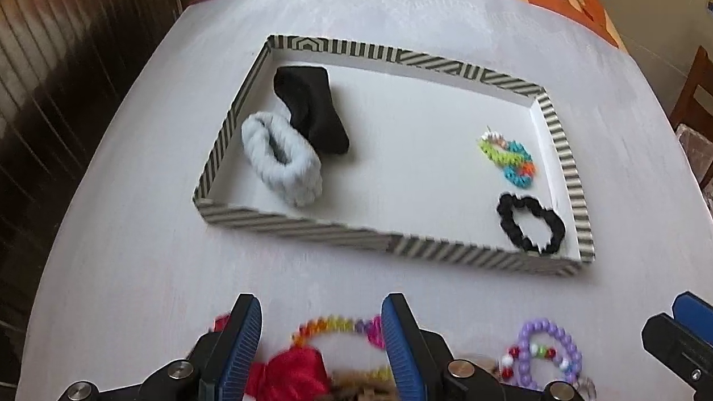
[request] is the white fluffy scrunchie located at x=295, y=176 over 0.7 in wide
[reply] yes
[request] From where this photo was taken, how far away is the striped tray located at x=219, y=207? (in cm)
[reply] Its depth is about 24.6 cm.
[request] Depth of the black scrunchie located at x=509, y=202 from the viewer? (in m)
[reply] Its depth is about 0.277 m.
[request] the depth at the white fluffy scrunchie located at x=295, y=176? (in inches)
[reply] 9.6 in, roughly.
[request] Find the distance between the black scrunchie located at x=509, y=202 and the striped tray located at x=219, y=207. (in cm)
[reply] Best guess: 24.2 cm.
